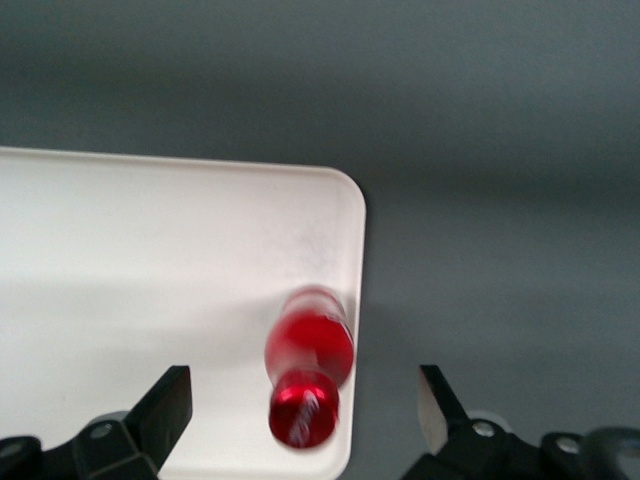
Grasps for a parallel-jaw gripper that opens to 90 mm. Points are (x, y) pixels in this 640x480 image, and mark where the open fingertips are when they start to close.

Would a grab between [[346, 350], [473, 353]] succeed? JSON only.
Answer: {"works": false, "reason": "finger_hits_object"}

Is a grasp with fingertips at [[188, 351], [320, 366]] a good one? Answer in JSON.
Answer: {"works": false, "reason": "finger_hits_object"}

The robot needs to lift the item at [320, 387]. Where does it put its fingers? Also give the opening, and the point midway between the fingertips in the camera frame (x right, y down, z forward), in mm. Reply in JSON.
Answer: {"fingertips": [[250, 387], [359, 386]], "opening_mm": 50, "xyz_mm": [-9, 67, 176]}

